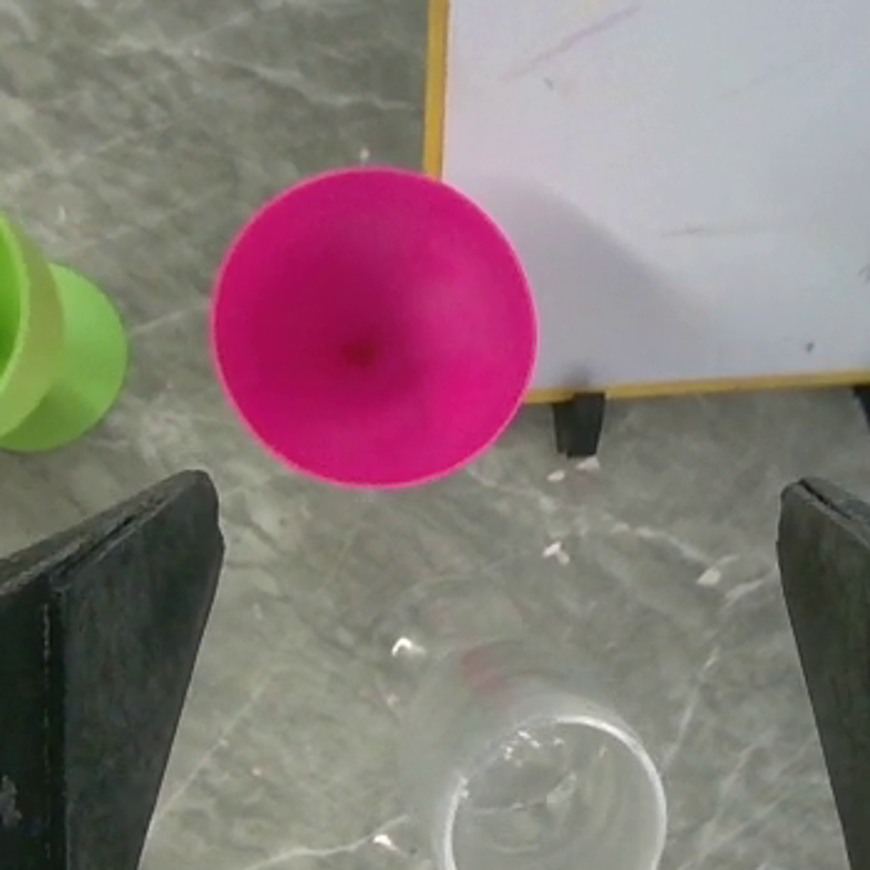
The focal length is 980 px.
In which lateral direction, left or right, does the pink cup at pixel (376, 321) sit relative to the gripper?
(A) left (B) right
A
How much reach is still needed along the approach axis to get level with the pink cup at pixel (376, 321)?
(A) 0.098 m (B) 0.247 m (C) 0.062 m (D) 0.156 m
D
